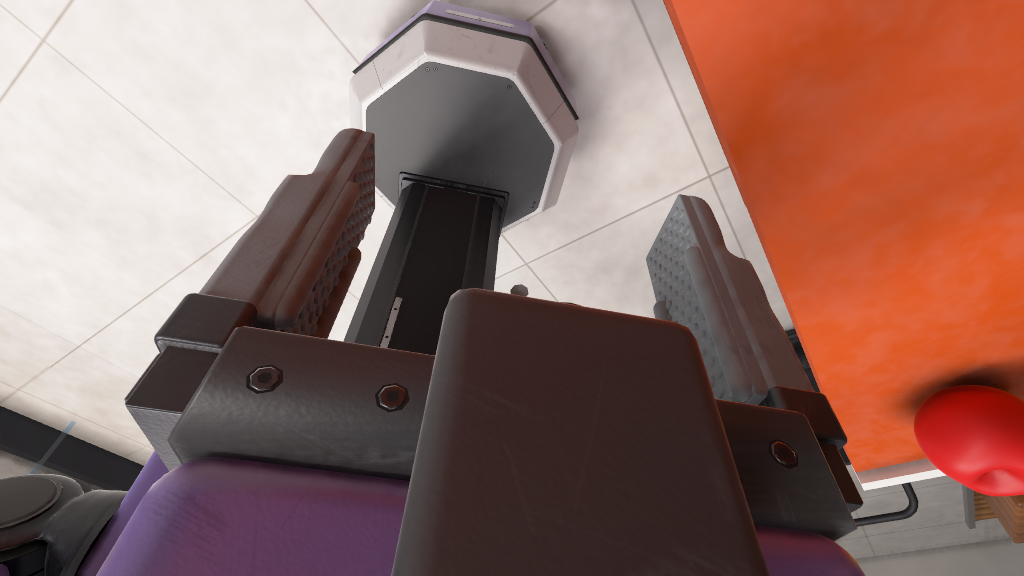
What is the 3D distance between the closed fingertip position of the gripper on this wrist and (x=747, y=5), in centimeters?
31.5

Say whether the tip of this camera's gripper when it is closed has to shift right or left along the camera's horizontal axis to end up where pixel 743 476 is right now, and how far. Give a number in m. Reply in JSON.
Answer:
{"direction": "right", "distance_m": 0.031}

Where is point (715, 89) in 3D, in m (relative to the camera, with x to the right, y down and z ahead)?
(0.168, -0.164, 0.392)

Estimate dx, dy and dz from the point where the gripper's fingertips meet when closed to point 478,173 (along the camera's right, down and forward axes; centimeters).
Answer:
(-7.7, -22.5, 89.6)

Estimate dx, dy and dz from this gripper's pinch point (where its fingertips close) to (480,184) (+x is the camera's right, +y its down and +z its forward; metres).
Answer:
(-0.074, -0.204, 0.914)

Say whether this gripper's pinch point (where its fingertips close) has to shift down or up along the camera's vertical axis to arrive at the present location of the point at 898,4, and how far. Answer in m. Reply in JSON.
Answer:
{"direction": "up", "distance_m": 0.178}

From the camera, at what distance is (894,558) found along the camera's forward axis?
3.130 m

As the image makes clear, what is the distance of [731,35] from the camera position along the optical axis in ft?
1.196

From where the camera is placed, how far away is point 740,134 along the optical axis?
1.371ft

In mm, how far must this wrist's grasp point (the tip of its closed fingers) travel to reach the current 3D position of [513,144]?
888

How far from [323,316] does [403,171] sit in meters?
0.994

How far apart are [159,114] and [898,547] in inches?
174.27

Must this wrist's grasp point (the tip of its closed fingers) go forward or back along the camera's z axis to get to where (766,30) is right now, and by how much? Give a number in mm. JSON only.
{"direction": "forward", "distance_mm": 205}

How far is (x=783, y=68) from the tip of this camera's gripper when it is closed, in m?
0.342

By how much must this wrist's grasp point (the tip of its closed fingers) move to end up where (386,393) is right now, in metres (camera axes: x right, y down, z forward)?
(-0.021, 0.044, -0.087)

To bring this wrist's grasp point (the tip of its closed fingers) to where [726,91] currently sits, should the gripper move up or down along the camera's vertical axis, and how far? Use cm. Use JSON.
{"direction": "up", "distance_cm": 13.4}

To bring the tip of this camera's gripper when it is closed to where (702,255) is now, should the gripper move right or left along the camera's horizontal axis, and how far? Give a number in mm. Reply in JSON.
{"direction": "right", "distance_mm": 48}

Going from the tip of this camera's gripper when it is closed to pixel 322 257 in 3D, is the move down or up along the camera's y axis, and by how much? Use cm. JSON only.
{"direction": "down", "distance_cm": 2.2}

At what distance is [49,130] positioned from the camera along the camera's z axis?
1295mm

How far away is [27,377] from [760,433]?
303.7cm
